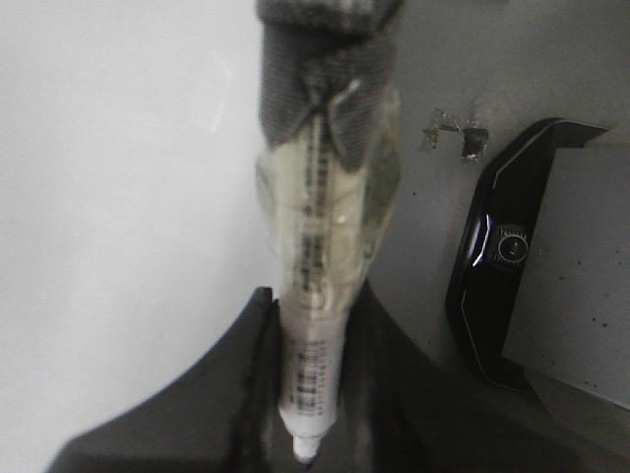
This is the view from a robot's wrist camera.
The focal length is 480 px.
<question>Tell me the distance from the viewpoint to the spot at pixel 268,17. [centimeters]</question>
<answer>About 7.0 cm.</answer>
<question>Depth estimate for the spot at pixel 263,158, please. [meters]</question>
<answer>I'd say 0.081 m.</answer>
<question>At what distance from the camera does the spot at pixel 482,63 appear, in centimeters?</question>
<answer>Somewhere near 103.1 cm.</answer>
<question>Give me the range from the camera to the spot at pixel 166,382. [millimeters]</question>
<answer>Looks like 333 mm.</answer>
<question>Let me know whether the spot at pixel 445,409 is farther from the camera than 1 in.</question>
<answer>Yep.</answer>
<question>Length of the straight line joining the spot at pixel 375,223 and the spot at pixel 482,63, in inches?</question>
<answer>About 41.5 in, straight-line.</answer>
